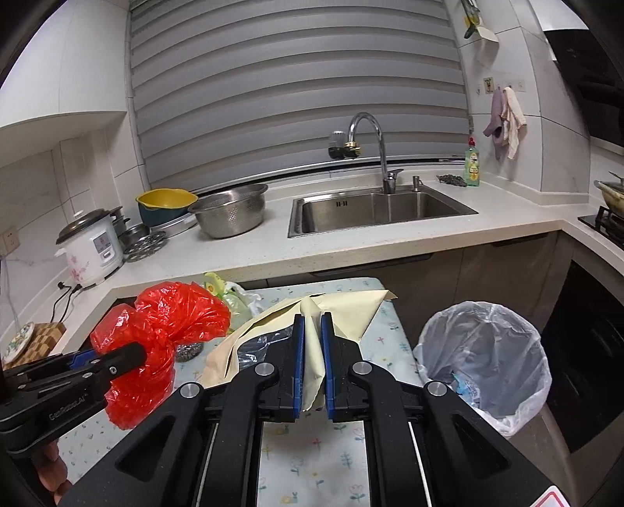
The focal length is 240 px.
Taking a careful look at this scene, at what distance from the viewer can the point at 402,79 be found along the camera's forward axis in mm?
810

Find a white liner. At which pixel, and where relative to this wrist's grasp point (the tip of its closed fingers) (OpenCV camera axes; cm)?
[484, 351], offset (35.6, 15.0, 26.0)

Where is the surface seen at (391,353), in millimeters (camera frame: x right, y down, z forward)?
(118, 138, 334)

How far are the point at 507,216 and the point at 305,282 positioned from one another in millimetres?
640

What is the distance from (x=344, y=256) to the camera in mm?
523

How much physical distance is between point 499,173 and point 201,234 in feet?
4.256

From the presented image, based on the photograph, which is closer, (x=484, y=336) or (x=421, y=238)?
(x=484, y=336)

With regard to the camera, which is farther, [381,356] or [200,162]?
[200,162]

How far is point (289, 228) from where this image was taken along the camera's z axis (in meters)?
0.678

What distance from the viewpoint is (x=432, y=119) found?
0.903 metres

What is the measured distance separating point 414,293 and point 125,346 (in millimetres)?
620

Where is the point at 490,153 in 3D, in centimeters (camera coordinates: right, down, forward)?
(84.1, -51.8, 83.6)

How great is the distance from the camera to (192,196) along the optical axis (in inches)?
38.11

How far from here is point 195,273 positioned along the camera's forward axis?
1.741ft

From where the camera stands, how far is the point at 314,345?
105mm

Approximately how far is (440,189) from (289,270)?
72.1 centimetres

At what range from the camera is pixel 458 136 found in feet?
3.084

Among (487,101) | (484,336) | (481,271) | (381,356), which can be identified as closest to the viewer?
(381,356)

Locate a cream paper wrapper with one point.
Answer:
(343, 308)
